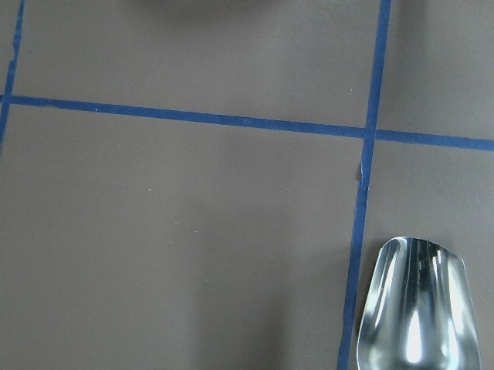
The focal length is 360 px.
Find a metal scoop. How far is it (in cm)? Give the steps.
Location: (417, 325)
Opposite edges: (365, 303), (471, 303)
Span in pixels = 471 - 365 = 106 px
Real span: about 9.0 cm
Depth = focal length * real span / span in pixels = 360 * 9.0 / 106 = 30.6 cm
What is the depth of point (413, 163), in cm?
33.8
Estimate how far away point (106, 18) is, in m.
0.395
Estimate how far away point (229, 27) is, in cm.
37.3
